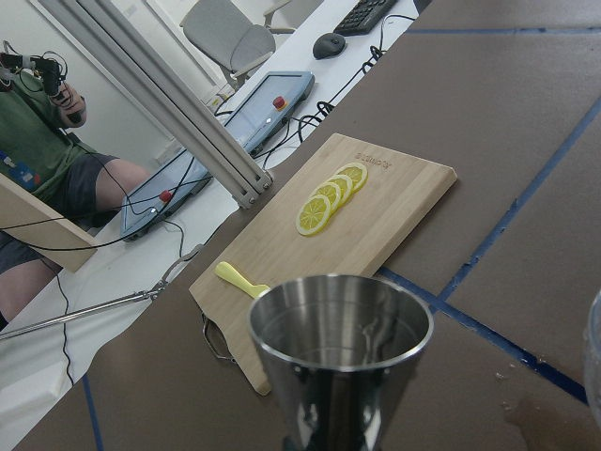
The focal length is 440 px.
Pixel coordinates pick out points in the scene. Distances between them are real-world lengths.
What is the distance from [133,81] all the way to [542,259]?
1.675ft

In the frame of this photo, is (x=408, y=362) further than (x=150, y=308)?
No

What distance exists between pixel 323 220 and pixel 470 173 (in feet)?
0.603

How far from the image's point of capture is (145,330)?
2.205 ft

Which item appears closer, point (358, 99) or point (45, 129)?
point (358, 99)

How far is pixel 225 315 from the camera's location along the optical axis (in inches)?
22.10

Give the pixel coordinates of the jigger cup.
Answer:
[340, 330]

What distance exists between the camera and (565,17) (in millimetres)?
572

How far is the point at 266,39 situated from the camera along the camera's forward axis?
2.184 meters

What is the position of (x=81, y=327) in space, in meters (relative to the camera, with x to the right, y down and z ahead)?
(-0.510, 0.231, 1.013)

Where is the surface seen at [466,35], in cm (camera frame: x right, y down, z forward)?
(25.7, -30.0, 67.8)

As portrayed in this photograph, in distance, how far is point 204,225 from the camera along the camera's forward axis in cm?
98.0

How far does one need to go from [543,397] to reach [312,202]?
0.350 metres

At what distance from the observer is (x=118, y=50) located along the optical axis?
0.537m

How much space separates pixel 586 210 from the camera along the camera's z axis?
15.62 inches

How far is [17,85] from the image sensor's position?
1471 mm

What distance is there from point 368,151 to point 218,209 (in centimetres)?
48.3

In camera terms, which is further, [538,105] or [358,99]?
[358,99]
